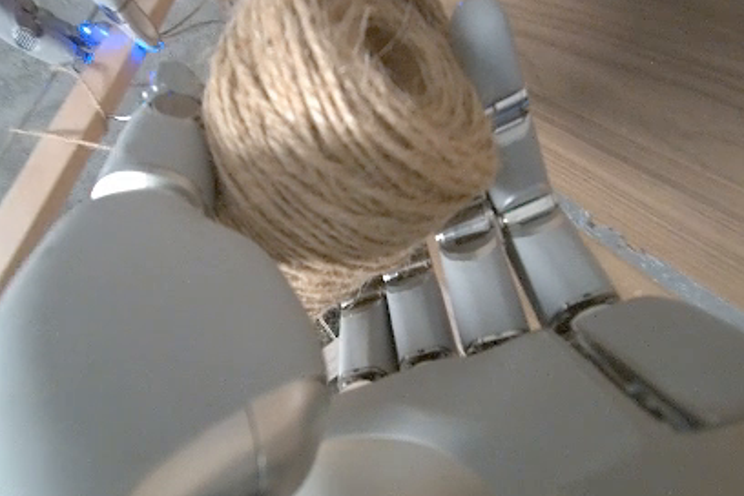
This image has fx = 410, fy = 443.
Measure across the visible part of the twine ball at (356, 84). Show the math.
True size ≈ 7.0 cm
Edges: (217, 206), (443, 9)
Size in the image = √((443 - 217)² + (206 - 9)²) = 300 px
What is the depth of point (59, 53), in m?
0.289
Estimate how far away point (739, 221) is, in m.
0.212
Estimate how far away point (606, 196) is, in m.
0.275
